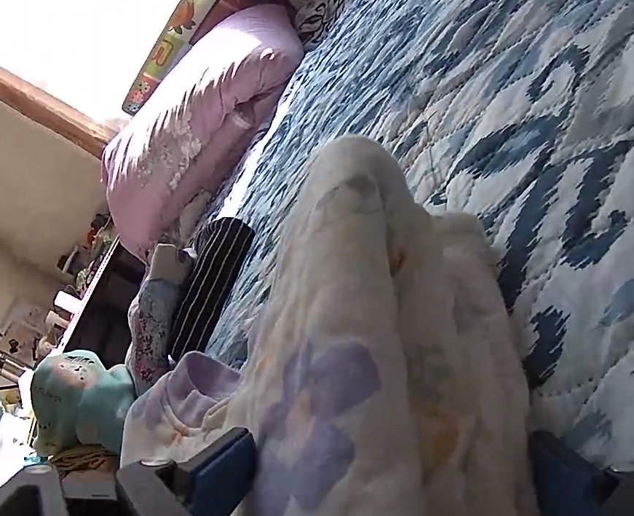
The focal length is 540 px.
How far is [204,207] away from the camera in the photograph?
136.8 centimetres

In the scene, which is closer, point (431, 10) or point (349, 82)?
point (431, 10)

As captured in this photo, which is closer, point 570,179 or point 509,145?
point 570,179

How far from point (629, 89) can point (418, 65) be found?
0.812ft

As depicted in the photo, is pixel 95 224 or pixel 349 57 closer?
pixel 349 57

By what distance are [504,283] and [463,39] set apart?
0.24 meters

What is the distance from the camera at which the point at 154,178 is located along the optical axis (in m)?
1.28

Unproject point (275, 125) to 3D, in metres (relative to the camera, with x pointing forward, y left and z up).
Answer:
(1.055, 0.086, 0.262)

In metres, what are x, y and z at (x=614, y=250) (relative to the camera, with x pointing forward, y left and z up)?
(0.146, -0.089, 0.004)

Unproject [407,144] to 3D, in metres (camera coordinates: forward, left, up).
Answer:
(0.337, -0.056, 0.073)

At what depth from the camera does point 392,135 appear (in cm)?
37.1

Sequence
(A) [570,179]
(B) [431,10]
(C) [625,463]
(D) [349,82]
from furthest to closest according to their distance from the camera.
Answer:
(D) [349,82], (B) [431,10], (A) [570,179], (C) [625,463]

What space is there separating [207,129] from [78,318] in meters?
0.76

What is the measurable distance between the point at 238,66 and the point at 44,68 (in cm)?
108.7

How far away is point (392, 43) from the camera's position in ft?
1.81

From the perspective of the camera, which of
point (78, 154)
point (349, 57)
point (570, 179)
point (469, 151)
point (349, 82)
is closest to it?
point (570, 179)

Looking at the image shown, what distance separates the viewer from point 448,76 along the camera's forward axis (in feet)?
1.12

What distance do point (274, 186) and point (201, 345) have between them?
21.8cm

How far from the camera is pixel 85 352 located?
66.0cm

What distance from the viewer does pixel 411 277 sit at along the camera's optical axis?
0.14 meters

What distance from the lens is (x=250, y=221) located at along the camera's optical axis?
69.8 cm

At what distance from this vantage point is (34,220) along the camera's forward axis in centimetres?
214.1

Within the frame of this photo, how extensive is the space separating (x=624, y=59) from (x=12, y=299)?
2.44 m
